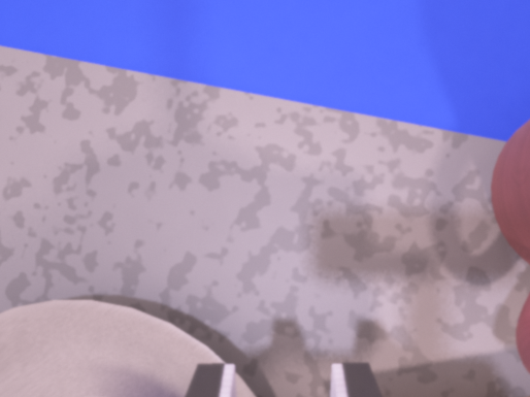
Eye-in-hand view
Getting the fingertips onto the spot at x=323, y=155 requires moving 0.7 inches right, 1.3 inches up and 3.8 inches forward.
In this image, the spot at x=127, y=382 sits on the gripper's left.
The approach depth from the fingertips to the spot at x=127, y=382 is about 2.0 inches.
